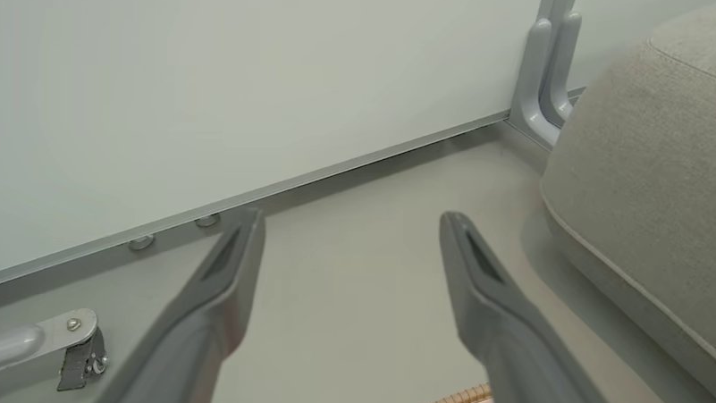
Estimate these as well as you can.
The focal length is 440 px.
the depth at the surface at (122,1), in m? Answer: 0.409 m
Which one is deeper in the image, the surface at (543,347) or the surface at (48,264)? Answer: The surface at (48,264)
Is the surface at (93,266) nearer the camera than the surface at (103,79) is? Return a boolean. Answer: False
Which is at less depth: the surface at (326,201) or the surface at (365,20)? Answer: The surface at (365,20)
how far between the surface at (48,264) and the surface at (103,79)
(in m) Answer: 0.273 m
Could you work out the distance between the surface at (122,1) and the surface at (93,266), in m? Answer: 0.400 m
If you measured straight from the surface at (543,347) to the surface at (365,20) with a ruler, what would you get, in m? Answer: 0.540 m
